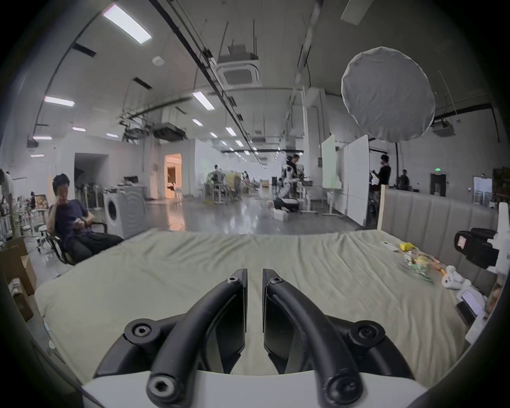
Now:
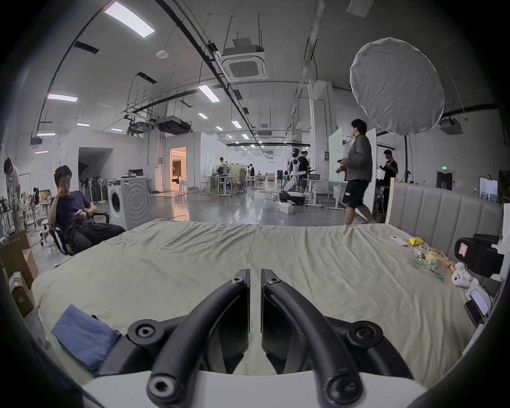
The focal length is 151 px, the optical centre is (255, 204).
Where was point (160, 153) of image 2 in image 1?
[155, 160]
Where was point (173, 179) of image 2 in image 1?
[168, 186]
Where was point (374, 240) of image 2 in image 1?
[365, 247]
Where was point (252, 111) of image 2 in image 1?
[246, 118]
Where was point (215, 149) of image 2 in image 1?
[209, 156]
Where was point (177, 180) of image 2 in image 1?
[172, 187]
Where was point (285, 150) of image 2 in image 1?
[279, 157]
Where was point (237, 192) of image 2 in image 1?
[232, 200]
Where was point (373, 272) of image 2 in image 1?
[362, 278]
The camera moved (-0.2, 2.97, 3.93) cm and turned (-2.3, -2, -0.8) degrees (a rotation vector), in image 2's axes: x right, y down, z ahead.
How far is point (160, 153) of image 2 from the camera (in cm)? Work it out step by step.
Match in image 1: (155, 160)
Lens distortion: too large to triangulate
Depth by eye: about 640.1 cm
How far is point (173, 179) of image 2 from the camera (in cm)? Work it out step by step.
Match in image 1: (168, 186)
Lens distortion: too large to triangulate
Depth by eye: about 689.5 cm
